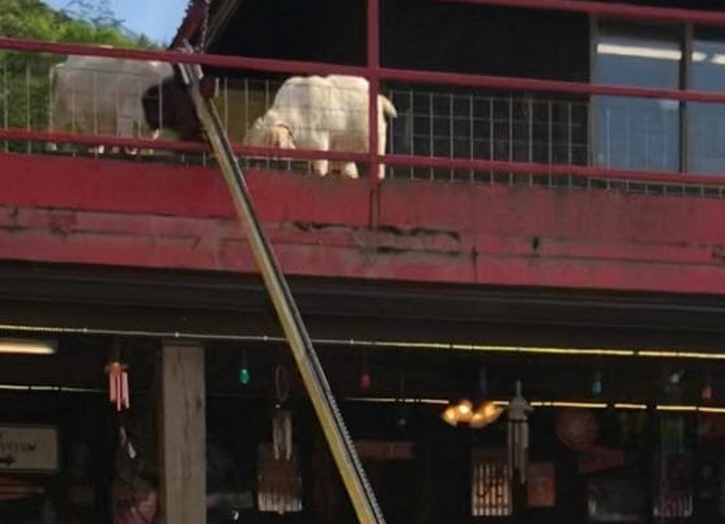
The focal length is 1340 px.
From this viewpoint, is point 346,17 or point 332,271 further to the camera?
point 346,17

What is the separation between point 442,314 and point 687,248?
151 cm

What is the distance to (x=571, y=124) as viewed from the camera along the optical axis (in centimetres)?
1075

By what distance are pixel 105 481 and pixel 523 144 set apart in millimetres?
4129

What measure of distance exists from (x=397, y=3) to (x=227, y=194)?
13.2 feet

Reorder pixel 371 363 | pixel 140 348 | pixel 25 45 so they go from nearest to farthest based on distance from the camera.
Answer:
pixel 25 45, pixel 140 348, pixel 371 363

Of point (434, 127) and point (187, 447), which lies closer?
point (187, 447)

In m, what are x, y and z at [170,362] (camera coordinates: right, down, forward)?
(-1.03, 0.54, 7.20)

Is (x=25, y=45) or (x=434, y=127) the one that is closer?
(x=25, y=45)

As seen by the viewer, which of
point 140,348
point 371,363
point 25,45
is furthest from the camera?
point 371,363

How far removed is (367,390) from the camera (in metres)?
10.1

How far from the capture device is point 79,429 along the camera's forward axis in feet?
33.1

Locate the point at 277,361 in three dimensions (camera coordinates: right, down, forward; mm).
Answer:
(-578, 676, 9121)

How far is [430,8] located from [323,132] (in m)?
2.99

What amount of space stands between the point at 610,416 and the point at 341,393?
2365 mm

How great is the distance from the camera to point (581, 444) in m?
11.0

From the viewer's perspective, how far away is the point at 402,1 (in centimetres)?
1071

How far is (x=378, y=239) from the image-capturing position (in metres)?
7.37

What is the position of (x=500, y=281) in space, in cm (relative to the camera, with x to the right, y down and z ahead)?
(77, 11, 748)

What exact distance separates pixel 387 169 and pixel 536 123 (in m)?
1.76

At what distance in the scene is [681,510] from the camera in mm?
11215

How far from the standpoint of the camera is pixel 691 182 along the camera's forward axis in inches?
300

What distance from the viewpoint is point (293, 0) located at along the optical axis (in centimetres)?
1284
